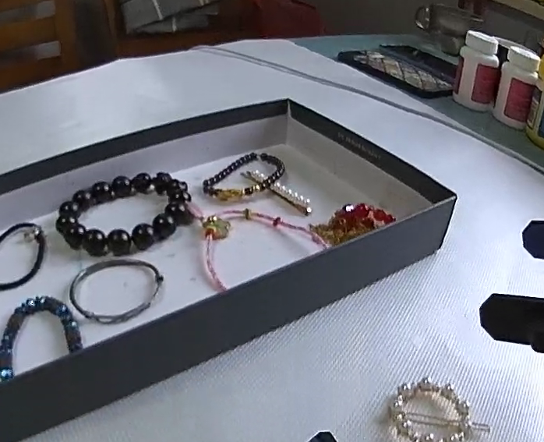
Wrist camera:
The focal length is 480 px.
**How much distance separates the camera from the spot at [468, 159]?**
about 42.9 centimetres

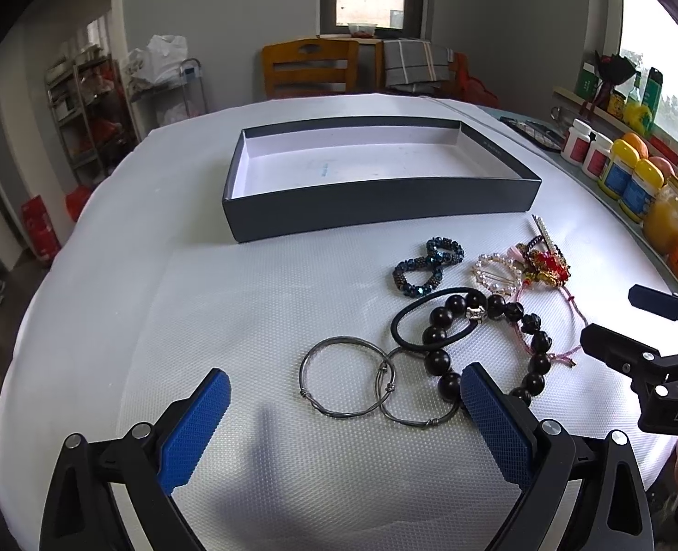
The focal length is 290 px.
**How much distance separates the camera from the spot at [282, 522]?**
about 9.2 centimetres

